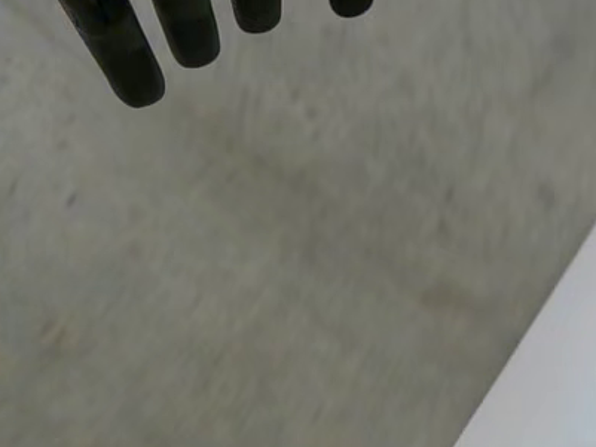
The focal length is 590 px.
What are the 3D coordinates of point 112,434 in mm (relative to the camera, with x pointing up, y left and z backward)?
(-213, 186, -609)

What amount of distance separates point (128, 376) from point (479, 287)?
0.39 meters

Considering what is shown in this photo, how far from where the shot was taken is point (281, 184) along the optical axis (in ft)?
2.19

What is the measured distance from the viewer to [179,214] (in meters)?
0.65

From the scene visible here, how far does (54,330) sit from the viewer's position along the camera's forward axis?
62.4cm

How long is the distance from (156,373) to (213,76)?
33.5 centimetres

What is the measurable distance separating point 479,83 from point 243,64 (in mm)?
288

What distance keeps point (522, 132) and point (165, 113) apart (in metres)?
0.42

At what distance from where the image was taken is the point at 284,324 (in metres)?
0.64

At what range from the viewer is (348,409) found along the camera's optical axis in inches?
24.64

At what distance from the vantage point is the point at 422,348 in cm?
64.2

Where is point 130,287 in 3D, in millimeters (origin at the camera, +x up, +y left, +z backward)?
(-67, 175, -637)

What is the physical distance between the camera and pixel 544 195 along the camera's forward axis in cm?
68.5

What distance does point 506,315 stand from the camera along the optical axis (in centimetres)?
65.4

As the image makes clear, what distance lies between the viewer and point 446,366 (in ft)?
2.10

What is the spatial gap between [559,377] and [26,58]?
0.65 m

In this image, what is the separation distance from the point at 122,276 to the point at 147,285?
1.09 inches

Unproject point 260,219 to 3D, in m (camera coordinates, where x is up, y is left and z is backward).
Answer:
(0.005, 0.040, -0.659)
